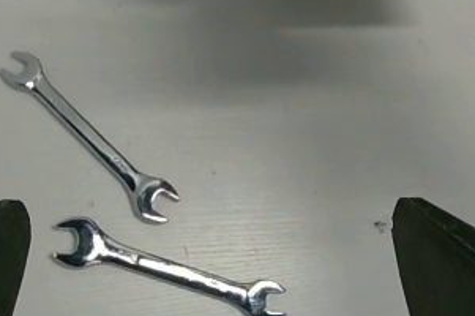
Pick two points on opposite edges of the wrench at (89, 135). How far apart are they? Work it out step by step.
Real size ≈ 12.3 cm
Edges: (22, 68), (153, 200)
Apparent size = √((153 − 22)² + (200 − 68)²) = 186 px
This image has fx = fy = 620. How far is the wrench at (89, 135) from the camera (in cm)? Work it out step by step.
Depth = focal length × real size ÷ apparent size = 620 × 12.3 ÷ 186 = 41.0 cm
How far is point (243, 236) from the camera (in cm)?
41.8
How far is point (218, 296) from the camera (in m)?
0.40
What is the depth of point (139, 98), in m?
0.43
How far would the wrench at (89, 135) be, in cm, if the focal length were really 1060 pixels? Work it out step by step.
Depth = focal length × real size ÷ apparent size = 1060 × 12.3 ÷ 186 = 70.1 cm
